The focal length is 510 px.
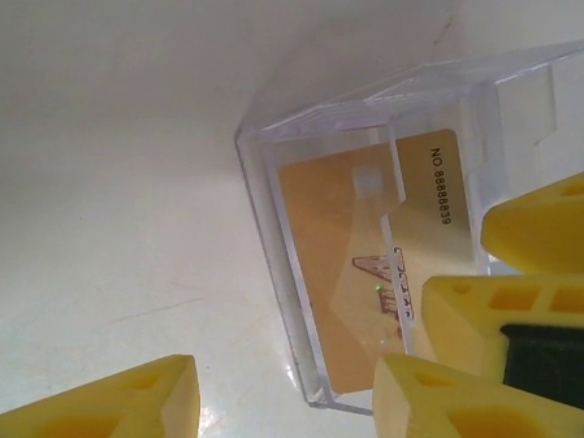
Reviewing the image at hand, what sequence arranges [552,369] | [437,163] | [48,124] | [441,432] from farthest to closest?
[437,163], [48,124], [552,369], [441,432]

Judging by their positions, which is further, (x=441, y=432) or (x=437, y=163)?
(x=437, y=163)

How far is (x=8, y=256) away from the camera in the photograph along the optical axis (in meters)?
0.119

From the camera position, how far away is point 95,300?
0.442 ft

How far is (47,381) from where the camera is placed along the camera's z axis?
0.425 ft

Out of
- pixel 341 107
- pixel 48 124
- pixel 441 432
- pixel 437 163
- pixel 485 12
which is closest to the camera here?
pixel 441 432

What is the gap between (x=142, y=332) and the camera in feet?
0.474

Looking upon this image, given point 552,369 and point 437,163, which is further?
point 437,163

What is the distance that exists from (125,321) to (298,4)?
0.112 meters

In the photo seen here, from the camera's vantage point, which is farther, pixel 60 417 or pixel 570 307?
pixel 570 307

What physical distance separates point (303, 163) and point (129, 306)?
67 millimetres

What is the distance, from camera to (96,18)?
0.408 ft

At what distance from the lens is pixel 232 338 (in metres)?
0.165

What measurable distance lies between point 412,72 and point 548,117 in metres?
0.120

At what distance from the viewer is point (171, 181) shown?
0.472ft

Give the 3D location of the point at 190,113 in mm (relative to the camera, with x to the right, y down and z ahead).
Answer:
(-29, -30, 145)

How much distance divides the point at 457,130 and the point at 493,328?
6.4 cm

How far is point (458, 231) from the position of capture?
0.157 meters

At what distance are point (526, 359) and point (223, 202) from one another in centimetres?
9.2

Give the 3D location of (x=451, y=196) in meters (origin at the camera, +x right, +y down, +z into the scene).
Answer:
(0.048, -0.007, 0.153)

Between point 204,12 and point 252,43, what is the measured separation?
18mm

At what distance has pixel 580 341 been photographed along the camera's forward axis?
3.61 inches

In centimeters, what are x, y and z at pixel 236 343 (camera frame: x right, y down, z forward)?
(-1.8, 4.0, 16.6)
